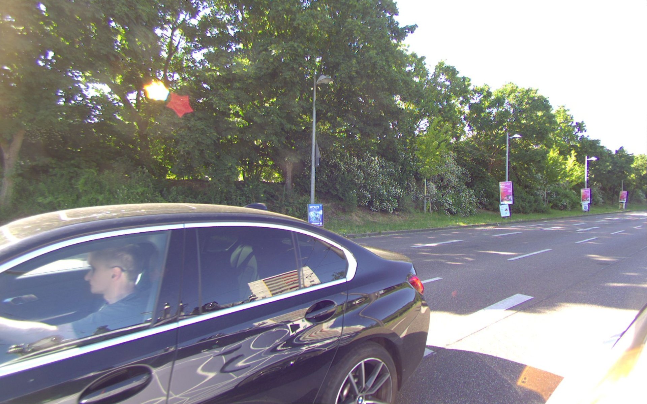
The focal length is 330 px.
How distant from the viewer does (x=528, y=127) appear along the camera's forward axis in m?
27.1

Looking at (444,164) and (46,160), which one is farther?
(444,164)

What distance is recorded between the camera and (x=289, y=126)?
43.8ft

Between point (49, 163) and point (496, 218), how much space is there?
25113 mm

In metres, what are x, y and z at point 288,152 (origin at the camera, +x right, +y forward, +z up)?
(-1.44, 15.55, 2.07)

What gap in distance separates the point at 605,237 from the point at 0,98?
21324mm

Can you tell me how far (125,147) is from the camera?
1504 cm

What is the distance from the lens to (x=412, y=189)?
24296 mm

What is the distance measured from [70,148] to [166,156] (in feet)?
12.8

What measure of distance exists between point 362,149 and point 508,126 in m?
15.8

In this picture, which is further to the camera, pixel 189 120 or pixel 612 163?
pixel 612 163

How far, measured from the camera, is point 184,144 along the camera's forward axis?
11.7 m

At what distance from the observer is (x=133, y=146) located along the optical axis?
50.4ft

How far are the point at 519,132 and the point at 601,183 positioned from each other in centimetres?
4317

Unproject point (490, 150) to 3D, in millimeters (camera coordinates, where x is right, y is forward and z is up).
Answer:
(15248, 29831, 4085)

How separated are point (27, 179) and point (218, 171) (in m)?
7.44

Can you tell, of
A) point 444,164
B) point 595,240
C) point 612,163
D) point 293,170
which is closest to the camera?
point 595,240

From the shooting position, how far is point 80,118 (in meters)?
13.4

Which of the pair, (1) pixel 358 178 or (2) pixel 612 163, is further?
(2) pixel 612 163

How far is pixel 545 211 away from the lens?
32288 mm

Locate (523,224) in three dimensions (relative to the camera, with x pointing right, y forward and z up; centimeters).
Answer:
(1266, 2068, -159)

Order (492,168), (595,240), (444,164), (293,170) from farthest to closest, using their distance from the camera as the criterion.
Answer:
(492,168) → (444,164) → (293,170) → (595,240)

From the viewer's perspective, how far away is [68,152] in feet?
47.4
